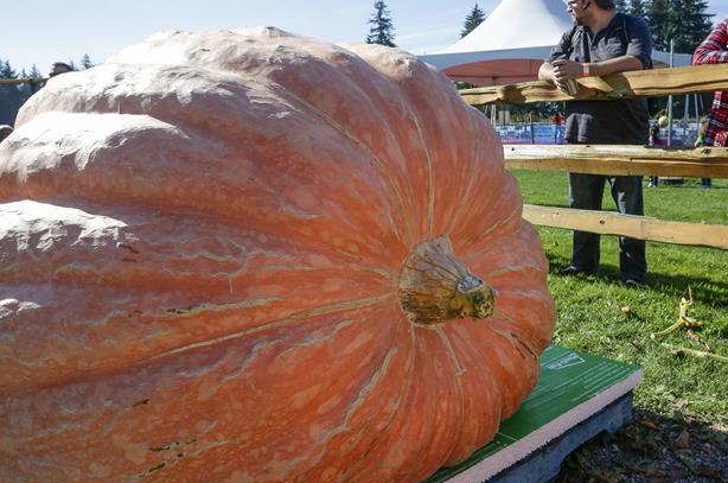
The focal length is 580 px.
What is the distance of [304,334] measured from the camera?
1.30 meters

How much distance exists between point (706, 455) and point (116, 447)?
7.01ft

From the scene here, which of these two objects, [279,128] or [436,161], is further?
[436,161]

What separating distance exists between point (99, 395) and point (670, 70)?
3679 mm

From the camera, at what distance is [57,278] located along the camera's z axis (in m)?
1.27

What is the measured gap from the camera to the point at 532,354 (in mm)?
1866

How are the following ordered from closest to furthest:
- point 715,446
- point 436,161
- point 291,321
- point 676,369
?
point 291,321
point 436,161
point 715,446
point 676,369

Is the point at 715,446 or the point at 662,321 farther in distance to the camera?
the point at 662,321

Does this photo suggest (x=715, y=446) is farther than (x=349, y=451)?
Yes

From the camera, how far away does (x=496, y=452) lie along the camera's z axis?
5.84 feet

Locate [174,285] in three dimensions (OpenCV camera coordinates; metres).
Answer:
(-0.39, 0.09, 1.24)

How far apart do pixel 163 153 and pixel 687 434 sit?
225 centimetres

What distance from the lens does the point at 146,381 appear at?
1.22 metres

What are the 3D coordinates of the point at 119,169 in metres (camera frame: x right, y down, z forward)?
(-0.54, -0.16, 1.32)

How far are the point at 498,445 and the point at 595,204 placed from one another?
11.2 ft

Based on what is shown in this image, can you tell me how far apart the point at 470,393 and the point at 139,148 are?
106 centimetres

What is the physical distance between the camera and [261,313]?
1268 mm

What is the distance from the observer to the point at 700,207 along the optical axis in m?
8.89

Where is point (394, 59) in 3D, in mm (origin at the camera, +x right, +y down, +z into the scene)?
(93, -542, 1746)

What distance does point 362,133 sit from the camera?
1472mm

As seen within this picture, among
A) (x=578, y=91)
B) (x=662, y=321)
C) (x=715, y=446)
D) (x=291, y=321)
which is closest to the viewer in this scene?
(x=291, y=321)

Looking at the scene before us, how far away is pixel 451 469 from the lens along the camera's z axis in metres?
1.71

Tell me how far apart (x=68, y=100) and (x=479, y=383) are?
1361 mm
